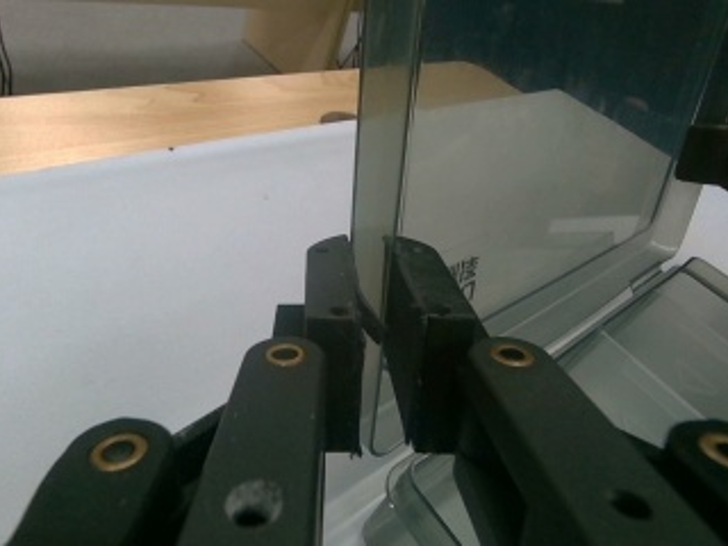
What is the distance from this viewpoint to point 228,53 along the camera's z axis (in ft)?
6.14

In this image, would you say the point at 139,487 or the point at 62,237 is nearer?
the point at 139,487

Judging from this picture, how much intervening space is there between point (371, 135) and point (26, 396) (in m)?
0.13

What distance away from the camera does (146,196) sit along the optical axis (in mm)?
213

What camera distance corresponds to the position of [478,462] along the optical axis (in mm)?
77

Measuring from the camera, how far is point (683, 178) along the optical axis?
0.23 meters

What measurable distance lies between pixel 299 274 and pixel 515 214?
0.290ft

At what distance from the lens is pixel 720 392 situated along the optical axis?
193mm

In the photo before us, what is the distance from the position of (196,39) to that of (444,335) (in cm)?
212.3

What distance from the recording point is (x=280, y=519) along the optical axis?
0.154ft

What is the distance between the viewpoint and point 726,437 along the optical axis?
65mm

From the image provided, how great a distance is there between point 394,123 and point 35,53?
189.1 centimetres

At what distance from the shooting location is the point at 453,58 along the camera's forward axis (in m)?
0.13

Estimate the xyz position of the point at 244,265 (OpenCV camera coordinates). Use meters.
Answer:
(-0.050, -0.003, 0.202)

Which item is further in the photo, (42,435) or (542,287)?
(542,287)

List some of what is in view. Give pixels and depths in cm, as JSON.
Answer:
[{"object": "lid", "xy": [503, 171], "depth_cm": 16.9}]

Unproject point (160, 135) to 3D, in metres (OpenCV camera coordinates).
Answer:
(-0.122, -0.083, 0.285)

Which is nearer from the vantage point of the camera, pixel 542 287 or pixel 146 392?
pixel 146 392
